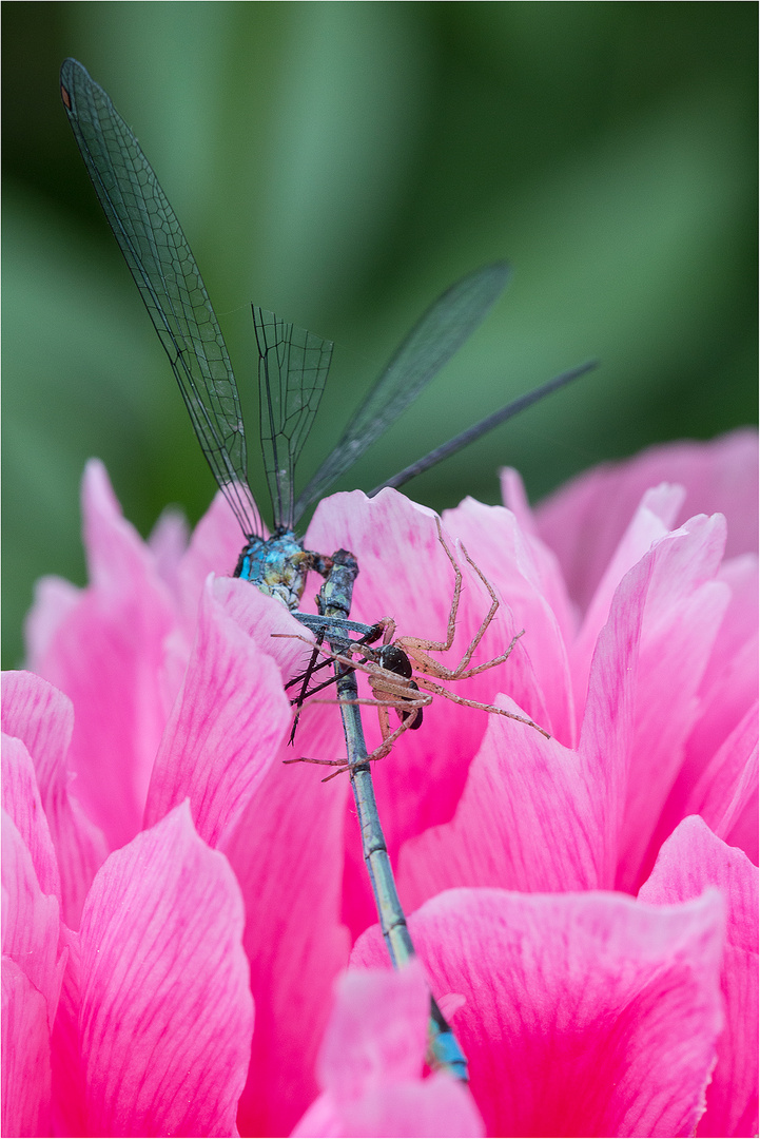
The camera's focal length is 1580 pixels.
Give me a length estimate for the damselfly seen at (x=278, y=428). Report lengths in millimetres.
Roughly 54 millimetres

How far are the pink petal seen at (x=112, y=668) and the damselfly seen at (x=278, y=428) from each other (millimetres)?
Roughly 17 millimetres

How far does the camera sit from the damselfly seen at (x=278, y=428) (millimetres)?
Roughly 84 millimetres

